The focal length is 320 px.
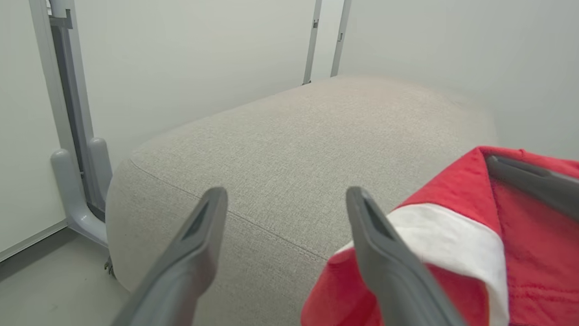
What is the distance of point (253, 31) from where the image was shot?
3.575 ft

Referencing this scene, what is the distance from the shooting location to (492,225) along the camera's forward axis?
0.483 ft

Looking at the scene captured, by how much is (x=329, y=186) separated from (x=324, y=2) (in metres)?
1.23

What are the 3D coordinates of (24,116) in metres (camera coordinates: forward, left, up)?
(0.575, 0.481, 0.085)

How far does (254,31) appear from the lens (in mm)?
1096

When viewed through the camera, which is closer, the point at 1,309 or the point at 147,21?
the point at 1,309

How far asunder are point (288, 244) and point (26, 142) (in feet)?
1.86

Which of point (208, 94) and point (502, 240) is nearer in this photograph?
point (502, 240)

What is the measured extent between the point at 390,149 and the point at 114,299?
23.92 inches

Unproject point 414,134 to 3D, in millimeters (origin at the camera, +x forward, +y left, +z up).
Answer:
(578, -231, 53)

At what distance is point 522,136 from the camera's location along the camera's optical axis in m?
1.22

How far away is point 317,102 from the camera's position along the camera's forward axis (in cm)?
69.5

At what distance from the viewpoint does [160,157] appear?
1.506 feet

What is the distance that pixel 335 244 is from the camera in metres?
0.33

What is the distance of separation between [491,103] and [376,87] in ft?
2.07

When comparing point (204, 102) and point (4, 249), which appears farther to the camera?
point (204, 102)

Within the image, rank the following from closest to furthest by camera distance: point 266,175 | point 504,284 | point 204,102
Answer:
point 504,284 < point 266,175 < point 204,102

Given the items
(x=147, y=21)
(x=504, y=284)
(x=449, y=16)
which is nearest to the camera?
(x=504, y=284)

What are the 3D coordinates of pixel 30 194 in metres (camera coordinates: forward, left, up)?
(0.624, 0.515, -0.063)

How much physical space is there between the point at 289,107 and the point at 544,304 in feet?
1.82

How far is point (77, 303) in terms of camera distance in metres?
0.61

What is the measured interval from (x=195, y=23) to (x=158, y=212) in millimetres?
635

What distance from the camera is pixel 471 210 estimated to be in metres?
0.15
